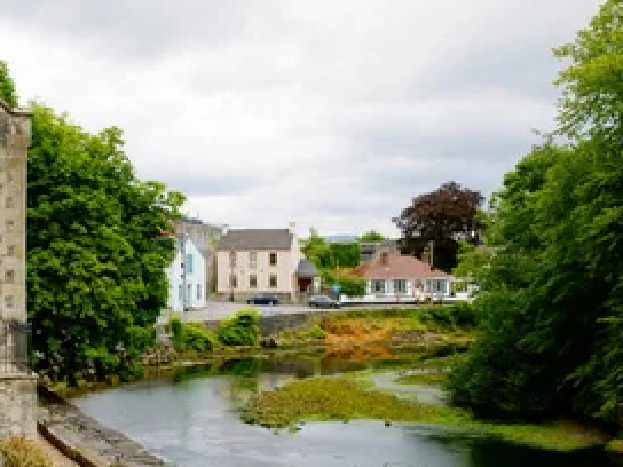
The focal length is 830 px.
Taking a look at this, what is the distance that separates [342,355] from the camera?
57719 mm

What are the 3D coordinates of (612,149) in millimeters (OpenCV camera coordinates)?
(9675, -2712, 28789)

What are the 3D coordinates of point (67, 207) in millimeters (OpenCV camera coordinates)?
(-8723, -941, 28635)

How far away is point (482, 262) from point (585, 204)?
31.8 feet

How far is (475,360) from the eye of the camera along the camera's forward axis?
3494 cm

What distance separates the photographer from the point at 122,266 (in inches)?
1169

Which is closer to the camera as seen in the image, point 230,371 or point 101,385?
point 101,385

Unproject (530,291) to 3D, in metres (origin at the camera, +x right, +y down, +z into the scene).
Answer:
(8.23, 2.26, 33.24)

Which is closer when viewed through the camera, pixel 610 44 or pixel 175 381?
pixel 610 44

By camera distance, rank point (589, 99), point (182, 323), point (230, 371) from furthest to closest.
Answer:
point (182, 323) > point (230, 371) > point (589, 99)

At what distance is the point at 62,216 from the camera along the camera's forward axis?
29.0 m

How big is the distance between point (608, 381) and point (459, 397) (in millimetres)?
8197

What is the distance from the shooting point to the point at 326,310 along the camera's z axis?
239 ft

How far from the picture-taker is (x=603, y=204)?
93.1 ft

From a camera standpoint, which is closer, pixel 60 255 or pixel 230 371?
pixel 60 255

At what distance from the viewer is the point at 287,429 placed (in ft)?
97.5

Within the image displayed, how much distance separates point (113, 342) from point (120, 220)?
15.0 ft

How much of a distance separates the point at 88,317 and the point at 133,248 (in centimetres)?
328

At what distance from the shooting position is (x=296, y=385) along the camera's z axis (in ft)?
124

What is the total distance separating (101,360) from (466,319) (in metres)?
44.1

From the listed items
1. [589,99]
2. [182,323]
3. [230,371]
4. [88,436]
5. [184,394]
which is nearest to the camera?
[88,436]

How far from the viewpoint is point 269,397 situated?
1395 inches

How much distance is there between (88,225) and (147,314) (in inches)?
168
